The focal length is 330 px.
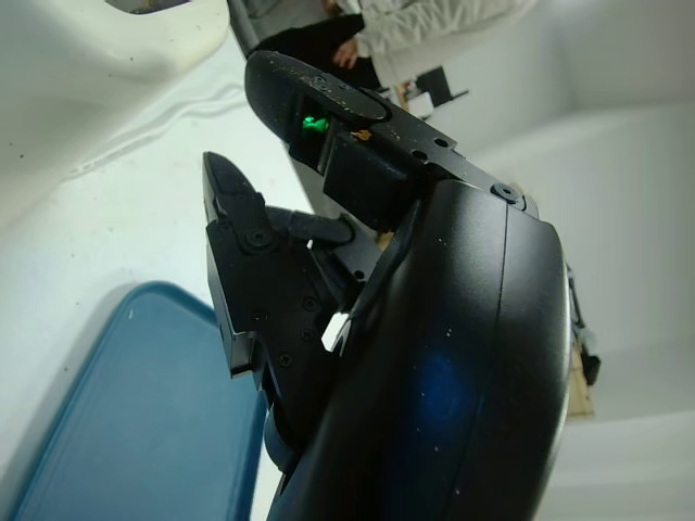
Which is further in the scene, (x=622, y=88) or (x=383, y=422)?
(x=622, y=88)

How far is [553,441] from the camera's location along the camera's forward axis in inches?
1.95

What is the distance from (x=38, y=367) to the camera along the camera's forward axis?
0.647 feet

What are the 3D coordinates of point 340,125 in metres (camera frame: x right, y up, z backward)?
(0.001, 0.034, -0.087)

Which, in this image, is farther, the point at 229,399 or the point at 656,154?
the point at 656,154

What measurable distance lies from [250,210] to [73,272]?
211 mm

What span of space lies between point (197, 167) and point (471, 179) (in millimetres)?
338

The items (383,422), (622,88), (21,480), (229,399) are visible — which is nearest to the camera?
(383,422)

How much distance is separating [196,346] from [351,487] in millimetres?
280

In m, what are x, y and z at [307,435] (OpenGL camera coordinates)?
(-0.005, -0.034, -0.061)

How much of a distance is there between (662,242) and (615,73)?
1390 millimetres

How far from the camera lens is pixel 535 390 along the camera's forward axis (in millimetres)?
52

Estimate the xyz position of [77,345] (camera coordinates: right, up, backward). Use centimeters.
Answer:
(-17.4, -6.1, -21.8)

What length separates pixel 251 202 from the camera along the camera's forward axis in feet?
0.305

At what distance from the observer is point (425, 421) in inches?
1.93

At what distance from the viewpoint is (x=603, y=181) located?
102.95 inches

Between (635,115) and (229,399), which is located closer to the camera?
(229,399)

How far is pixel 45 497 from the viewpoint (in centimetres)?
18.0

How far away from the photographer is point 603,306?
2754 mm

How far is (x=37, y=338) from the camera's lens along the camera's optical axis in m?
0.200

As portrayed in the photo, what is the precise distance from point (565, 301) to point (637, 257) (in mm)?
3542

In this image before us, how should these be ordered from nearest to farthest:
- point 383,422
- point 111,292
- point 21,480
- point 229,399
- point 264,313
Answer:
point 383,422
point 264,313
point 21,480
point 111,292
point 229,399

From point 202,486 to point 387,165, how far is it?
306 mm
